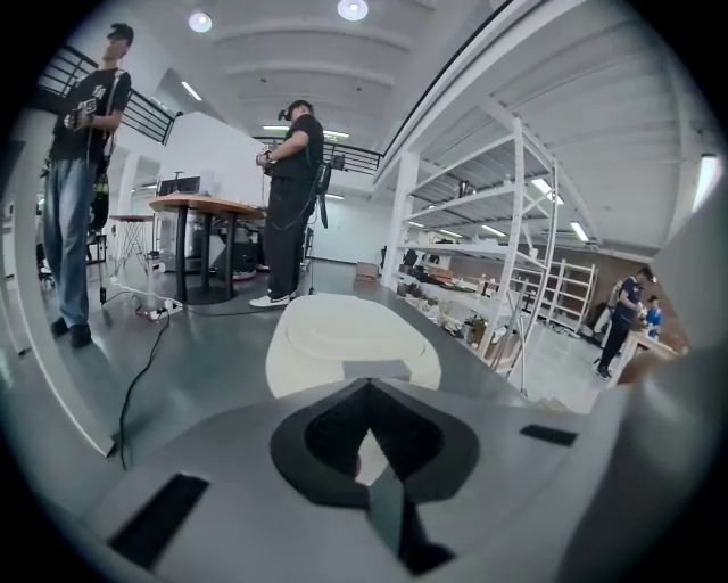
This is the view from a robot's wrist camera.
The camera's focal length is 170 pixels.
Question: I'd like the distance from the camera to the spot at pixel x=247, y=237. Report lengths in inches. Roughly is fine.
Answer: 70 in

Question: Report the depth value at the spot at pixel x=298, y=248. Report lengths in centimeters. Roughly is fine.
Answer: 131 cm

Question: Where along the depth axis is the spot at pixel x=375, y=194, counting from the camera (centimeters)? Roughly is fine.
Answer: 479 cm

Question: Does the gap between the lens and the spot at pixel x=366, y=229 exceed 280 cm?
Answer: yes

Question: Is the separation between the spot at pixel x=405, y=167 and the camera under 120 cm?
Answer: no

